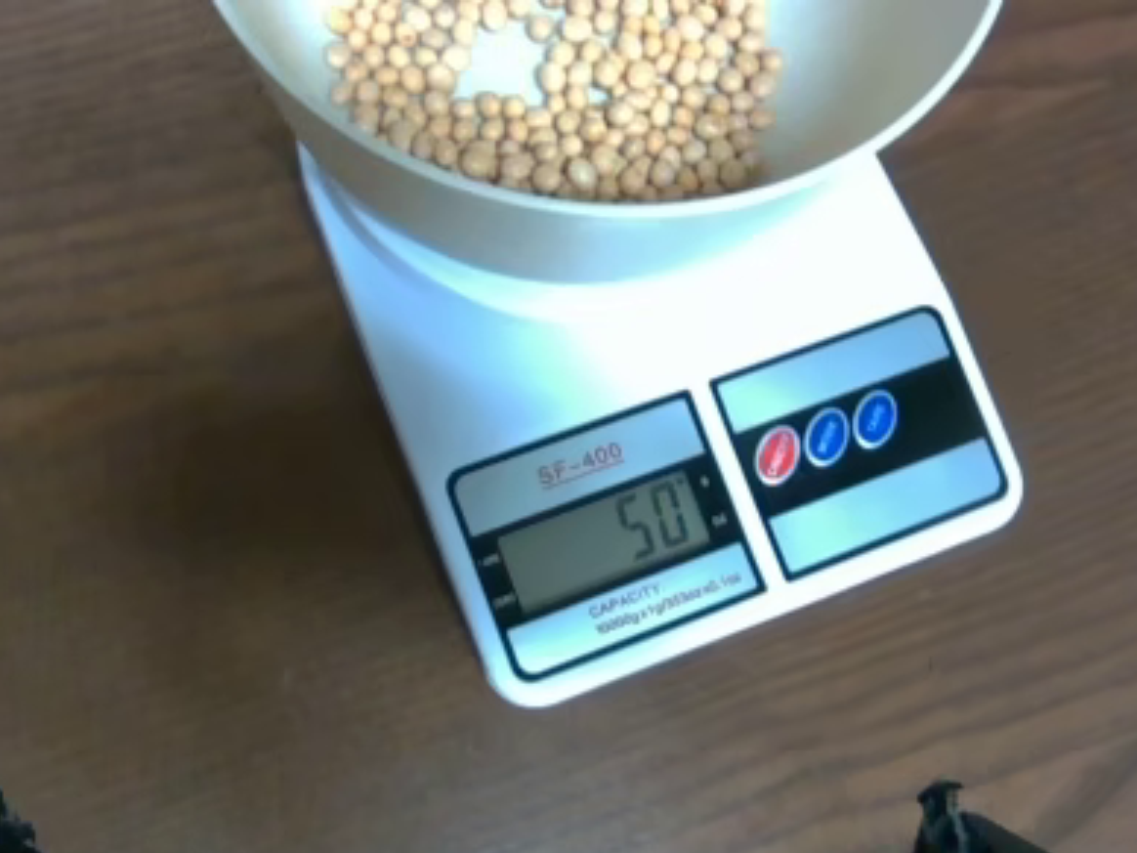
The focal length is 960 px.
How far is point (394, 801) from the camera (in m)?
0.238
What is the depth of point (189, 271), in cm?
26.9
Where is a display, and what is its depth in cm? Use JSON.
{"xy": [625, 532], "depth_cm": 24.0}
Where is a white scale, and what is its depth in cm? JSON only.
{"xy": [701, 438], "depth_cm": 24.4}
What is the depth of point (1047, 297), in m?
0.280
